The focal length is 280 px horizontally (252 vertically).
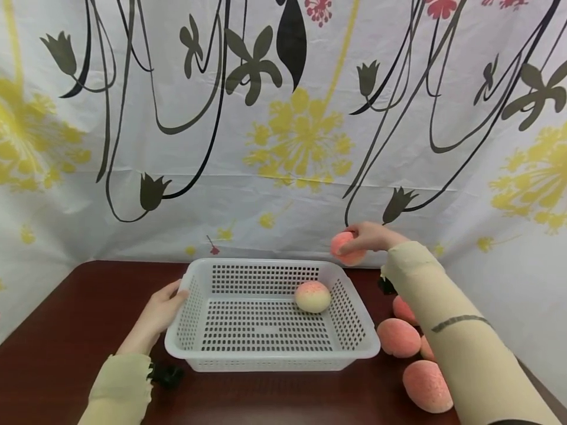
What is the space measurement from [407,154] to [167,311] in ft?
1.997

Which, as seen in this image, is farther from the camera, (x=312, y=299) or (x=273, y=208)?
(x=273, y=208)

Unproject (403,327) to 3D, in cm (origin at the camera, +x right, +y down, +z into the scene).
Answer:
(22.8, 24.5, 55.5)

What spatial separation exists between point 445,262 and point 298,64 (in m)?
0.678

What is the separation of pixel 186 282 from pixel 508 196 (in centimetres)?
69.2

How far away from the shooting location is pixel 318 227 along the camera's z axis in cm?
72.4

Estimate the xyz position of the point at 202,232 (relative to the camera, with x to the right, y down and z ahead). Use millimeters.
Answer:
(-210, 57, 714)

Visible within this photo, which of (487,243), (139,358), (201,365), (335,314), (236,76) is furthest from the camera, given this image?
(487,243)

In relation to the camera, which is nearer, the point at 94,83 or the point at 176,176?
the point at 94,83

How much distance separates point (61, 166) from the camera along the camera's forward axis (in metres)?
0.548

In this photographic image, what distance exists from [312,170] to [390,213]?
241 mm

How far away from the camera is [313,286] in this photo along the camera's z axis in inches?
24.36

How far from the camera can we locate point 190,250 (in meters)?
0.732

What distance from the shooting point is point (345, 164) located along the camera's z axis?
2.162 ft

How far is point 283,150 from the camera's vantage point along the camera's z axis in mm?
634

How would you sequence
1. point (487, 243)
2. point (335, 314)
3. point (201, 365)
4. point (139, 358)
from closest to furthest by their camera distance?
1. point (139, 358)
2. point (201, 365)
3. point (335, 314)
4. point (487, 243)

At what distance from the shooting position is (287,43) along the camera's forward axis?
53.0 centimetres

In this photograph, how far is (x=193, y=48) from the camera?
491 millimetres

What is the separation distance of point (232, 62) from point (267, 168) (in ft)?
0.803

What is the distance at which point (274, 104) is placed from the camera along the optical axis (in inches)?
22.80

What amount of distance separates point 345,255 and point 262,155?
0.302m

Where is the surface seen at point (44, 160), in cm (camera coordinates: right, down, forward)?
(-46.0, -11.2, 51.6)

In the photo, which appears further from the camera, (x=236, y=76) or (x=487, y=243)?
(x=487, y=243)
